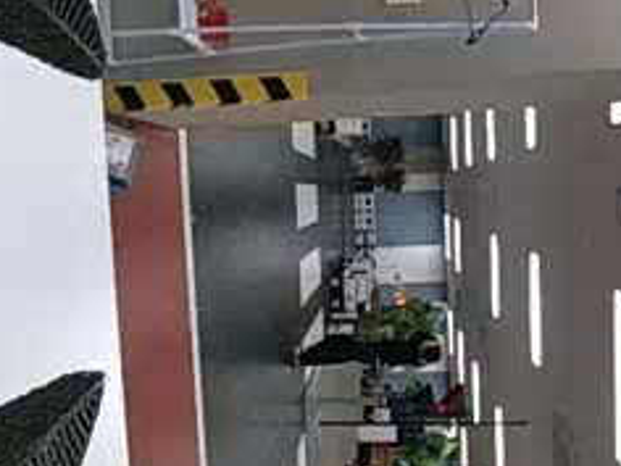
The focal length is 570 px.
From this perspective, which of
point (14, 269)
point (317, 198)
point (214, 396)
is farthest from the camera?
point (317, 198)

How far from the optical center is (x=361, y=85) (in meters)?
2.059

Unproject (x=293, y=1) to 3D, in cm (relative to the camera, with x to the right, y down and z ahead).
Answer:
(-6.1, -84.2, 205.5)

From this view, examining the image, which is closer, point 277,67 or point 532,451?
point 277,67

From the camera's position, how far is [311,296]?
306.03 inches

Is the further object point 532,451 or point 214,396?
point 532,451

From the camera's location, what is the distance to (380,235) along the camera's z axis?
1119.9 cm

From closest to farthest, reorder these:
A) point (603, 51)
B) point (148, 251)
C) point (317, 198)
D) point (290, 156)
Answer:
1. point (603, 51)
2. point (148, 251)
3. point (290, 156)
4. point (317, 198)

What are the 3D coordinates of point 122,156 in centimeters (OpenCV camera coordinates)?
(-68.3, -27.9, 209.4)

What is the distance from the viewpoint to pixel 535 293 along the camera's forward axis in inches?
249.18

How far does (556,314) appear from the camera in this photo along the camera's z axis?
559.9 cm

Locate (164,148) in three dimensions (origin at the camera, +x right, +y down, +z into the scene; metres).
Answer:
(-0.735, -0.427, 2.902)

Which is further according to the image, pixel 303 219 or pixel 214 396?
pixel 303 219

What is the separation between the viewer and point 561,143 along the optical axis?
17.059 feet

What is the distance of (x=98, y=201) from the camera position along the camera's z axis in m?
0.552

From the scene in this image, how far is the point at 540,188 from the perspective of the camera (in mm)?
5959

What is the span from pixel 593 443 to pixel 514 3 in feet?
13.484

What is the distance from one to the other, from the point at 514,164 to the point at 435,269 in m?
4.302

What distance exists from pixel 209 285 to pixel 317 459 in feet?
14.579

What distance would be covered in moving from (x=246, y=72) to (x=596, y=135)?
3.288m

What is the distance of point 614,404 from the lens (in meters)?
4.211

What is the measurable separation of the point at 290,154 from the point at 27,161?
617.7cm

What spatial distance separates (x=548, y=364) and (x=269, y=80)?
5.110 metres
